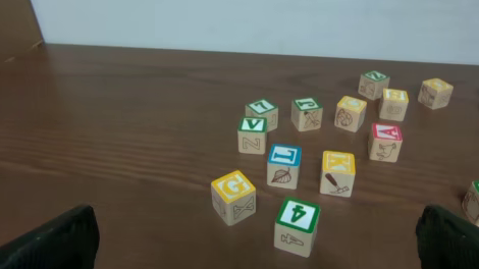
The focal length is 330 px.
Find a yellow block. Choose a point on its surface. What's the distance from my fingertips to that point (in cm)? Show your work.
Where the fingertips would meet: at (251, 224), depth: about 9.5 cm
Yellow block: at (233, 198), depth: about 27.9 cm
Forward = object depth - fingertip depth = 27.9 - 9.5 = 18.4 cm
Right of the fingertips: about -1.7 cm
Down from the fingertips: about 4.3 cm
Total distance = sqrt(forward^2 + right^2 + down^2) = sqrt(18.4^2 + (-1.7)^2 + 4.3^2) = 19.0 cm
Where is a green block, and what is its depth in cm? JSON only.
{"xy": [296, 225], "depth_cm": 25.6}
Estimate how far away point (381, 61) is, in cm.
59.3
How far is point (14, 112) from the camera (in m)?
0.453
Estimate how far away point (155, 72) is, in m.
0.558
